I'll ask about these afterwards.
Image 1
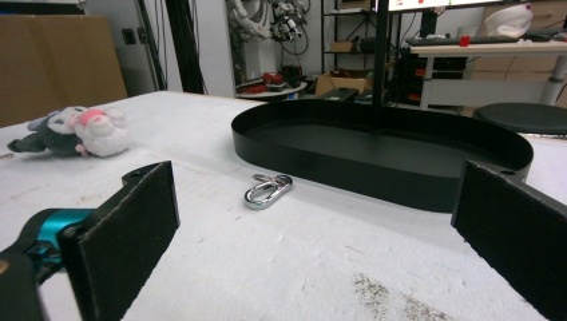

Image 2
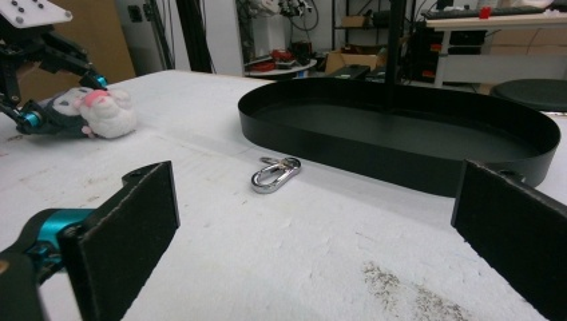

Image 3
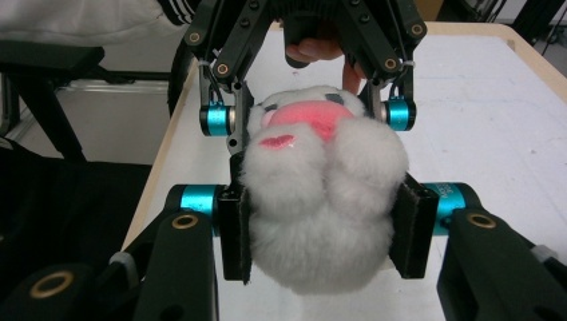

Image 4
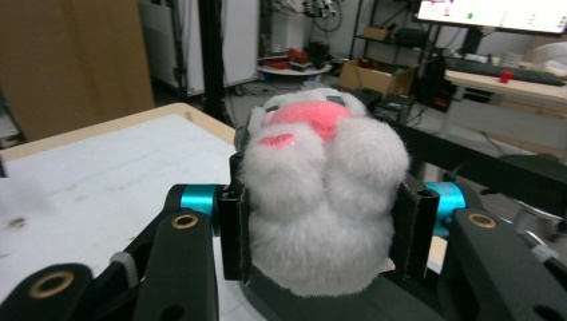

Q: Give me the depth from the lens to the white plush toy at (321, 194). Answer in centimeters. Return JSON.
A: {"result_cm": 8.1}
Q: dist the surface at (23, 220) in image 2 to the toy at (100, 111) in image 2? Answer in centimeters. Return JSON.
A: {"result_cm": 14.0}
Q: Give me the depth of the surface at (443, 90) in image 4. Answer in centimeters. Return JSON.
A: {"result_cm": 248.2}
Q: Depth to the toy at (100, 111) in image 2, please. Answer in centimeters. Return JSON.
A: {"result_cm": 31.7}
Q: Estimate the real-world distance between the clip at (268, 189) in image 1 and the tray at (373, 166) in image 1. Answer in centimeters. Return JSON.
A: {"result_cm": 9.1}
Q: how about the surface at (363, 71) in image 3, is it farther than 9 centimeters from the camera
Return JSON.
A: {"result": true}
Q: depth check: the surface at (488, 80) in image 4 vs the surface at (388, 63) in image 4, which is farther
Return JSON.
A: {"result": "surface at (388, 63) in image 4"}
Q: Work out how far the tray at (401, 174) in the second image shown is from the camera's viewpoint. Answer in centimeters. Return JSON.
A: {"result_cm": 21.3}
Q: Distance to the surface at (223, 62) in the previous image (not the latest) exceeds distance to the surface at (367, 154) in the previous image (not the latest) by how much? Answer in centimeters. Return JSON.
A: {"result_cm": 5.7}
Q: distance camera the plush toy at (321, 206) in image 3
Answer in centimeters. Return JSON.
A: {"result_cm": 7.9}
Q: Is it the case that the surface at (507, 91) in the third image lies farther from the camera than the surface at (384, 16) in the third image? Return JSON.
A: {"result": true}
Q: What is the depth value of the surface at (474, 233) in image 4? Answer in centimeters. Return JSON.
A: {"result_cm": 6.4}
